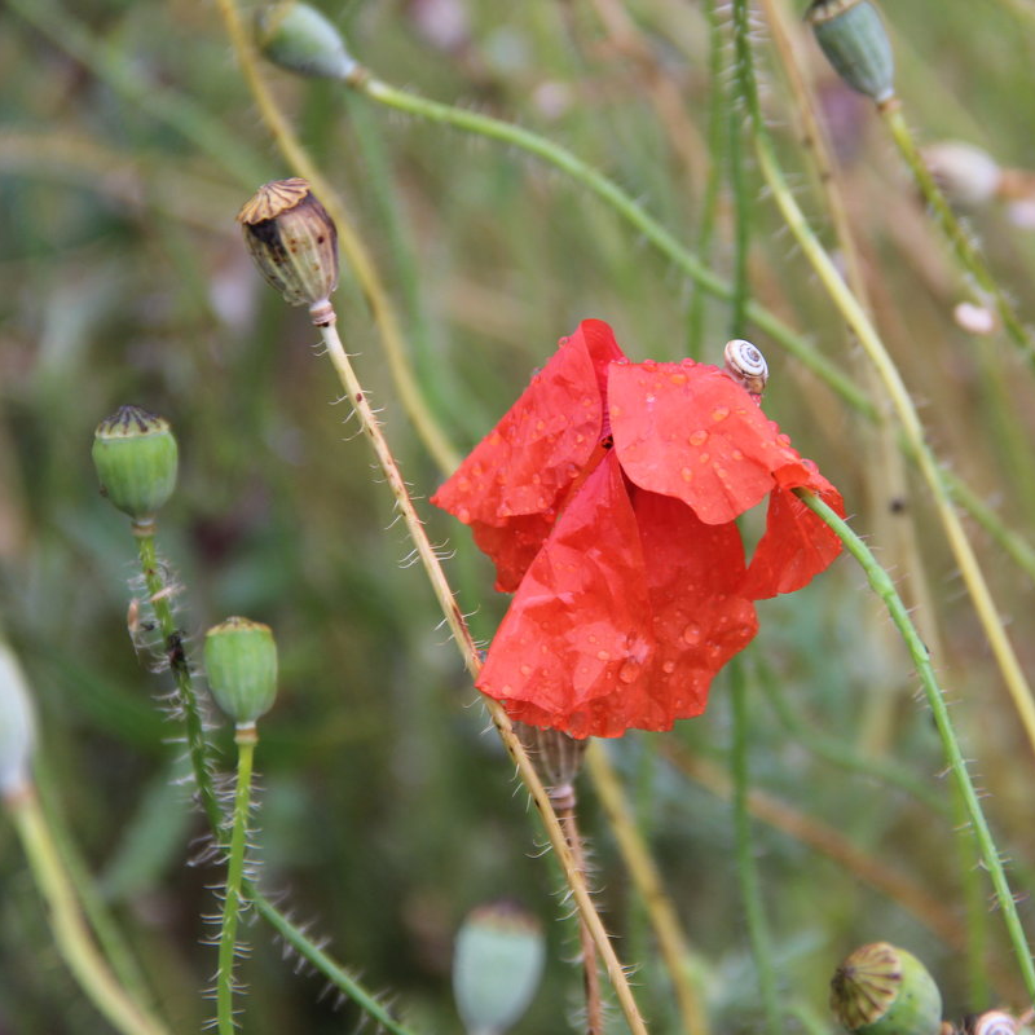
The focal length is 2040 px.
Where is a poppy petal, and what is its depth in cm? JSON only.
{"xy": [577, 620], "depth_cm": 19.5}
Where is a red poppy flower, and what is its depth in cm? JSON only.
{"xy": [631, 534], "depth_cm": 20.0}
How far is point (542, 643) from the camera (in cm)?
19.4
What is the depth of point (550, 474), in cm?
20.2
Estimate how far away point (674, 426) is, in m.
0.191
